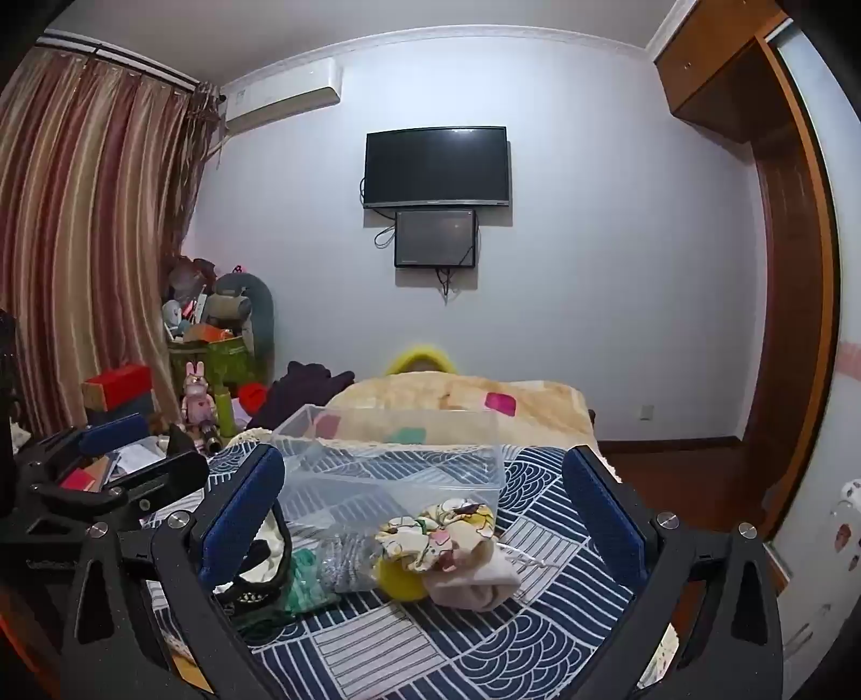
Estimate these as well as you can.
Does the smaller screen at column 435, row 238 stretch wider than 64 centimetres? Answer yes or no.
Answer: no
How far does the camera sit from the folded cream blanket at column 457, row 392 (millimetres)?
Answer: ~899 millimetres
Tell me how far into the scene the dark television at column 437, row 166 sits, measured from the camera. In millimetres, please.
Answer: ~1447 millimetres
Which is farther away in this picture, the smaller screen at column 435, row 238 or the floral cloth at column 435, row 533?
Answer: the smaller screen
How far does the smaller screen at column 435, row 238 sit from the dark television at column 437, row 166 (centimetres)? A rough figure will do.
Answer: ~38 centimetres
